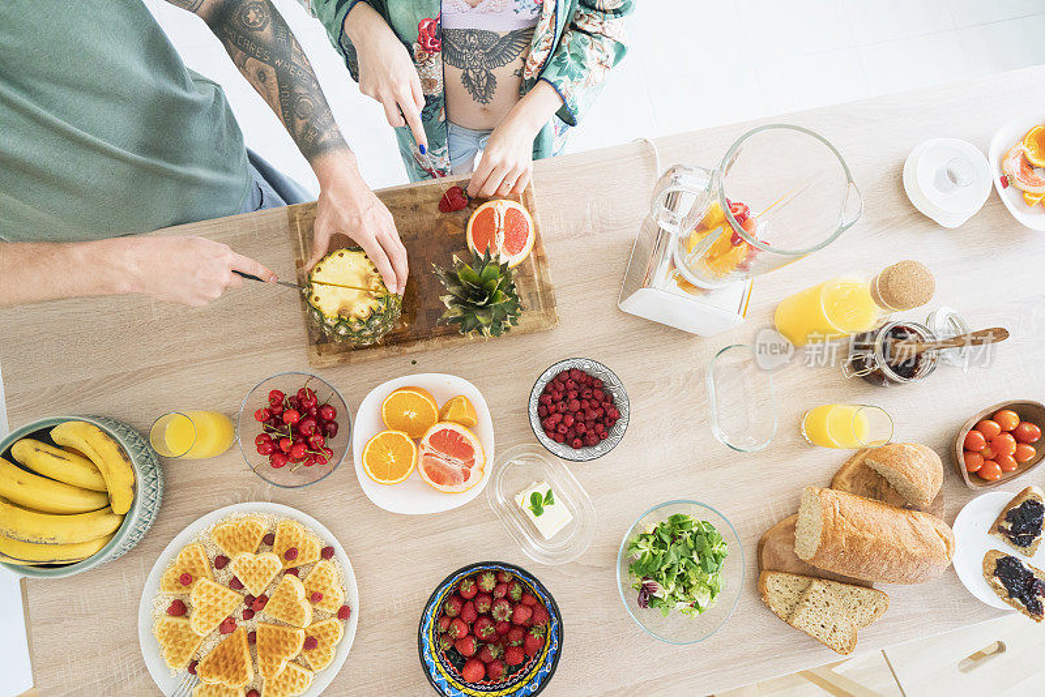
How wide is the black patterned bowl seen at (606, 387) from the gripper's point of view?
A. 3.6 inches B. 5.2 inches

B

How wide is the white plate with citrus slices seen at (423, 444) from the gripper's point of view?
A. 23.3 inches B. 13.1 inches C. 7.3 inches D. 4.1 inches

C

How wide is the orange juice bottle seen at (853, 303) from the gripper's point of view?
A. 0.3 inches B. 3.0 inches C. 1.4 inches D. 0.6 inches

B

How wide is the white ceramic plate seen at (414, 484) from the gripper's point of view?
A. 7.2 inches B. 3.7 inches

A

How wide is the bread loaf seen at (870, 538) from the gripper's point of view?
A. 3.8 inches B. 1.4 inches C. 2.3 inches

A

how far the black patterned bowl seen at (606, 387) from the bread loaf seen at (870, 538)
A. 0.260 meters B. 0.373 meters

B

